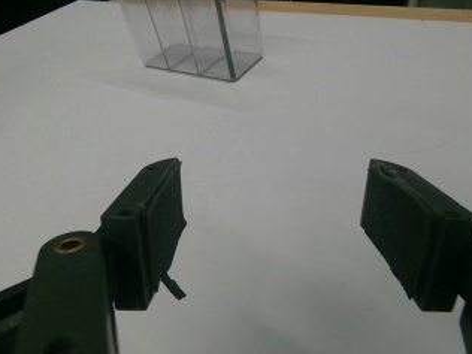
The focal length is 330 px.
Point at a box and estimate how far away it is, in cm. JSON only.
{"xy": [191, 33], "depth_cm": 29.0}
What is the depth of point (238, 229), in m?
0.19
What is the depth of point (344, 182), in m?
0.20
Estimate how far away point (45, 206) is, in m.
0.23
